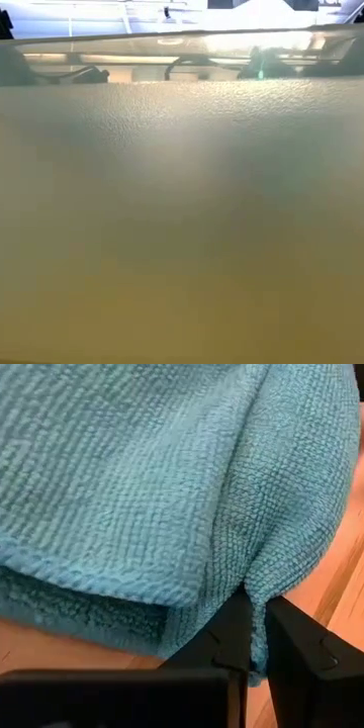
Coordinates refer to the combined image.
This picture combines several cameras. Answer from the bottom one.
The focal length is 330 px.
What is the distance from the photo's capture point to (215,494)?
9.5cm

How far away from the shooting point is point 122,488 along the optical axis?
0.09 metres

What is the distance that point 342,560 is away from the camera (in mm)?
162

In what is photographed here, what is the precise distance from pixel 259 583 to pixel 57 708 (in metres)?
0.07

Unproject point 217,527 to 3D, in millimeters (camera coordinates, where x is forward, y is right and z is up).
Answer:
(99, 11, 6)

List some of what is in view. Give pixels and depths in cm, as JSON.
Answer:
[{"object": "teal towel", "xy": [254, 580], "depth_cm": 9.7}]

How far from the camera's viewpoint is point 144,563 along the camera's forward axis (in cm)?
8.9

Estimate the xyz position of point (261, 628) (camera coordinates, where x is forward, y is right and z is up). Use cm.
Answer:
(9.2, 2.3, -2.4)

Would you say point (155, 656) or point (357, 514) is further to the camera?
point (357, 514)

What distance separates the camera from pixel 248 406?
0.10m

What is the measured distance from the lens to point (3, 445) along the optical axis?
0.08 metres

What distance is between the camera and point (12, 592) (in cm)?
8.3

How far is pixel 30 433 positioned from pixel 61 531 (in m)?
0.02

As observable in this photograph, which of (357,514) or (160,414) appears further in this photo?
(357,514)

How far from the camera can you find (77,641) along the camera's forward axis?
0.09 metres

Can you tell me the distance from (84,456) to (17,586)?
0.119 feet

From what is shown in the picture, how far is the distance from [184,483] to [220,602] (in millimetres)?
37
